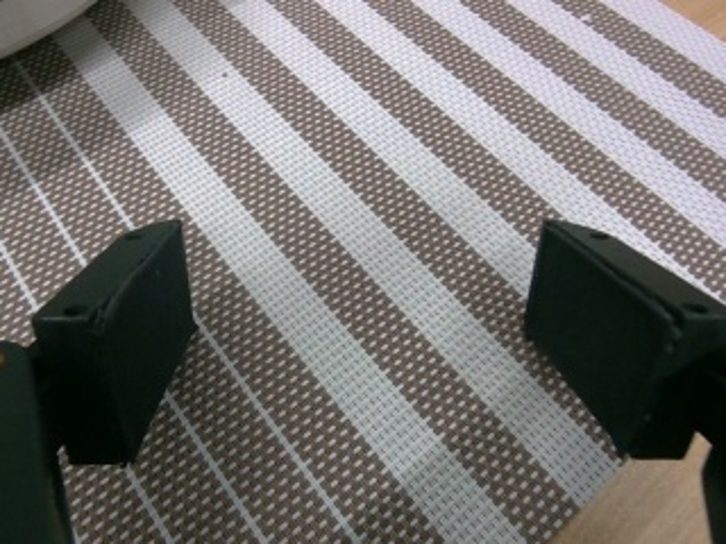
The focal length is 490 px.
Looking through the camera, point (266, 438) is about 9 cm away.
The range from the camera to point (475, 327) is 10 cm.
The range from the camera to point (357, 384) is 10 cm.
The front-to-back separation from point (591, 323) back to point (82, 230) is 3 cm.
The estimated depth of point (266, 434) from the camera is 9 cm.
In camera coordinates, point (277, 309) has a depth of 10 cm.
